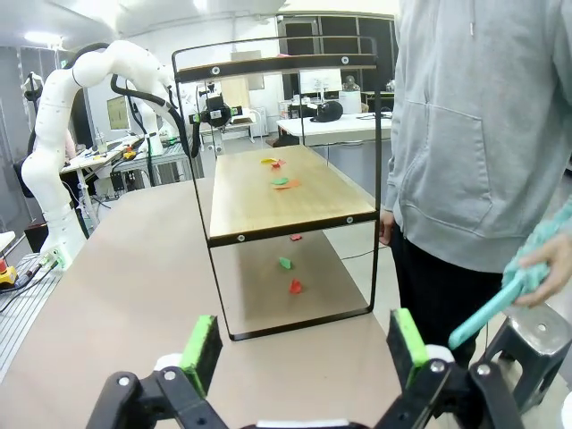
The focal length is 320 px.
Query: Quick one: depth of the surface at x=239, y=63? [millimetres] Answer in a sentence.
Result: Looking through the camera, the surface at x=239, y=63 is about 284 mm away.
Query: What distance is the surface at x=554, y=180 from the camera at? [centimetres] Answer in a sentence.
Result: The z-distance from the camera to the surface at x=554, y=180 is 37.5 cm.
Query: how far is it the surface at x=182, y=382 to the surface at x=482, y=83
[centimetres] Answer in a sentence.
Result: The segment joining the surface at x=182, y=382 and the surface at x=482, y=83 has a length of 51.9 cm.
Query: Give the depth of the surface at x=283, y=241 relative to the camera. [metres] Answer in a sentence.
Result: The distance between the lens and the surface at x=283, y=241 is 0.664 m.
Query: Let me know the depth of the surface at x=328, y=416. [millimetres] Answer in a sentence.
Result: From the viewpoint of this photo, the surface at x=328, y=416 is 302 mm away.
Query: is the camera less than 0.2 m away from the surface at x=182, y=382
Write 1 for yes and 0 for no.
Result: 1
